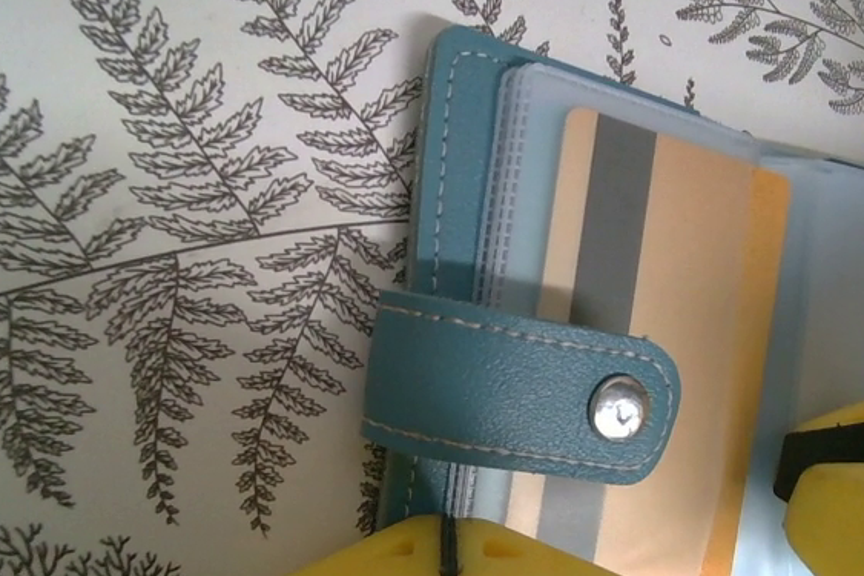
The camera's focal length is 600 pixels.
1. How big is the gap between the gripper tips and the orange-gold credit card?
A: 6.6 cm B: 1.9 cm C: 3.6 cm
A
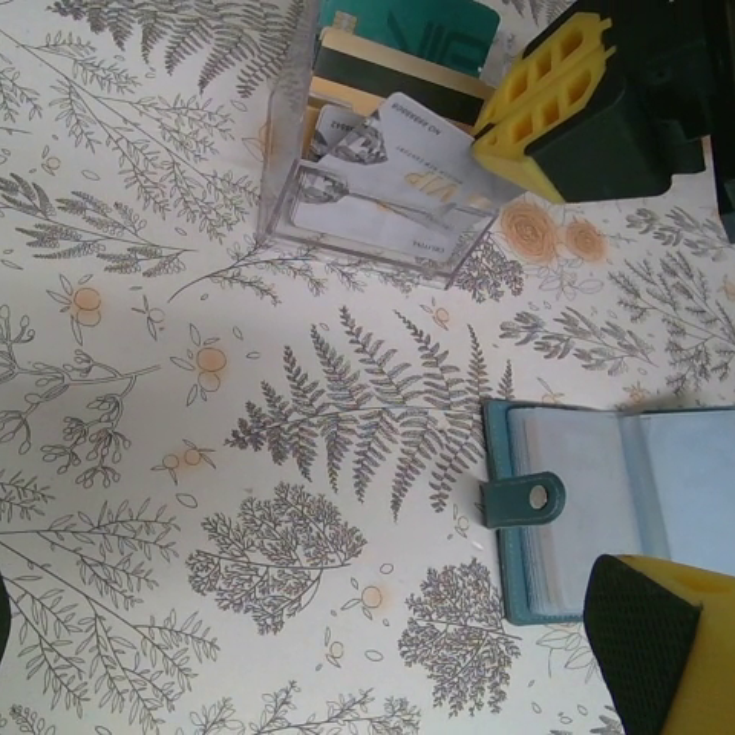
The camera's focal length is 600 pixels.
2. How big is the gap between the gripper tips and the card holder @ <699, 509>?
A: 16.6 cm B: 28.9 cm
B
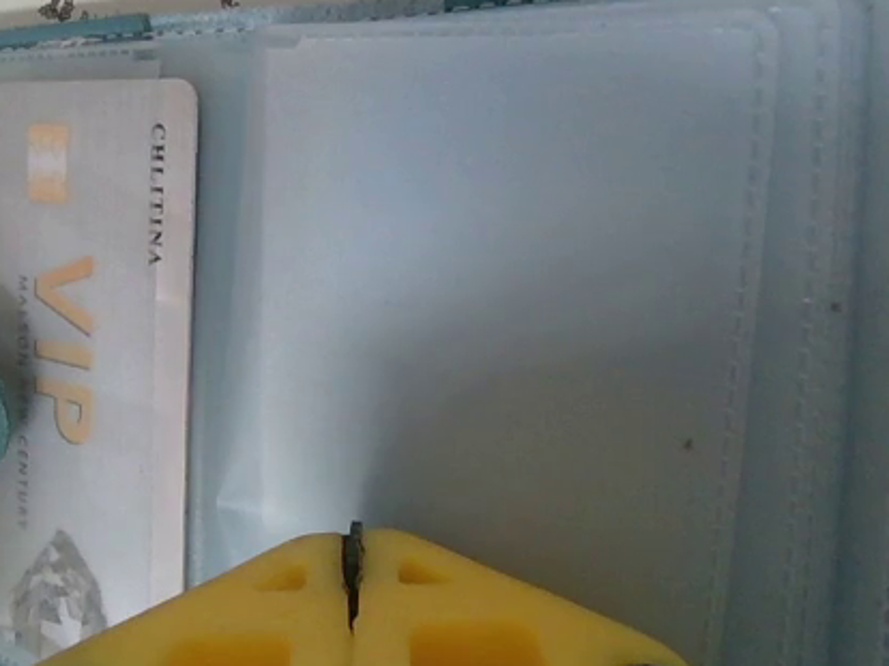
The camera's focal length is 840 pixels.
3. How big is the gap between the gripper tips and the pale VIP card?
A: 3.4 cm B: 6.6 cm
B
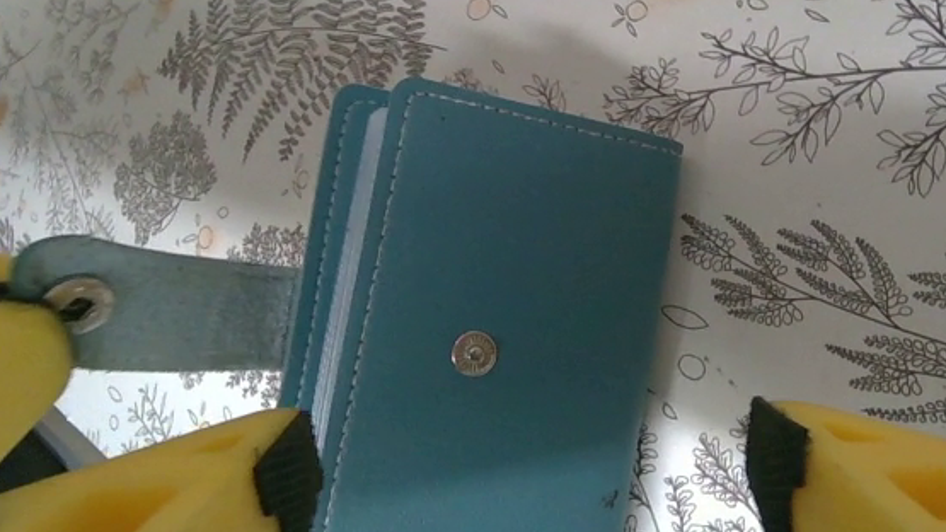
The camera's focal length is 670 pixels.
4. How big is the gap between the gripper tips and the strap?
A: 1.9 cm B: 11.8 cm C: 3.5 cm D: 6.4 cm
D
